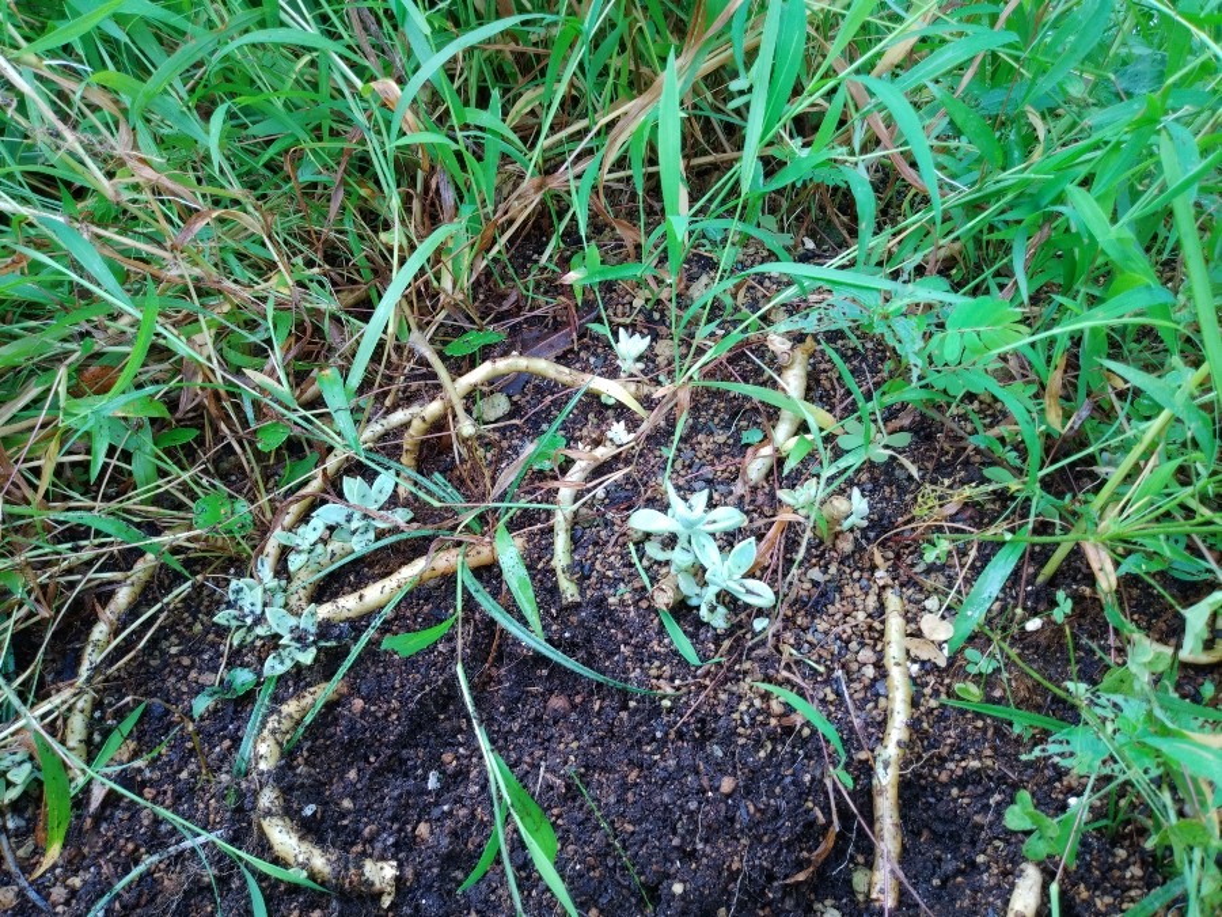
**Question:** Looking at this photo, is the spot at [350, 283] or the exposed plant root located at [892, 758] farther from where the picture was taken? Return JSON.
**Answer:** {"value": "spot at [350, 283]"}

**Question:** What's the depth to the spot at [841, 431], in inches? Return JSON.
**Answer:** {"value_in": 24.1}

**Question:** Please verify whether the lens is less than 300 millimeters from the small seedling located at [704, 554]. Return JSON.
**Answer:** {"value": false}

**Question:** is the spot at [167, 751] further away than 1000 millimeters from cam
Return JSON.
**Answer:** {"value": false}

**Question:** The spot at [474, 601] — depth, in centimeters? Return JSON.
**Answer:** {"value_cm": 60.5}

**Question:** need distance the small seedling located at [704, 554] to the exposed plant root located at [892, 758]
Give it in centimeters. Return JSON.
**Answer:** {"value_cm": 14.1}

